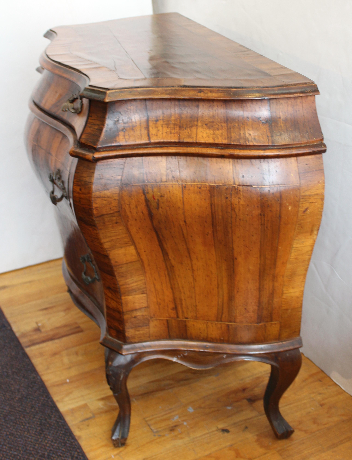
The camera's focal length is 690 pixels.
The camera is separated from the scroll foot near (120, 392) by 165.3 centimetres.
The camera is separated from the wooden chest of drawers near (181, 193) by 138.6 centimetres.
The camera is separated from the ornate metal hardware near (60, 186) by 154.3 centimetres.
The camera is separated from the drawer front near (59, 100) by 161.5 centimetres.
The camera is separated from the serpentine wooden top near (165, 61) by 156.4 centimetres.
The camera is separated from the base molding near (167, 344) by 157.7 centimetres.
